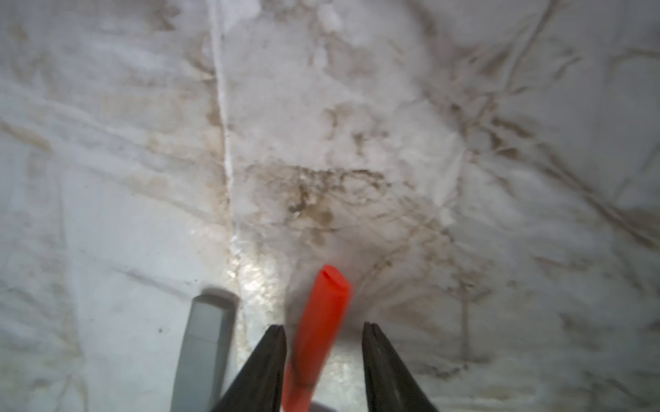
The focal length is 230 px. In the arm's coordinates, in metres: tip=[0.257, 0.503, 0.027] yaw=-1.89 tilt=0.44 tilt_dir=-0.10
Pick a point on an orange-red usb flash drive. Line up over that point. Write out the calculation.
Orange-red usb flash drive: at (330, 296)
Where the gripper would land: (326, 336)
Error right in the picture ≈ 0.001 m
Error up in the picture ≈ 0.016 m
Picture right, in the arm's axes = (cos(yaw), sin(yaw)) = (cos(-1.89), sin(-1.89)) = (-0.314, -0.949)
Picture up, in the arm's axes = (-sin(yaw), cos(yaw)) = (0.949, -0.314)
Move = error right × picture right + error up × picture up = 0.001 × (-0.314, -0.949) + 0.016 × (0.949, -0.314) = (0.015, -0.006) m
Target = tip + move = (0.257, 0.503) + (0.015, -0.006) = (0.272, 0.497) m
Distance to move = √(0.015² + (-0.006)²) = 0.016 m
Lined up to begin with (within 0.02 m)? 0.016 < 0.02, so yes
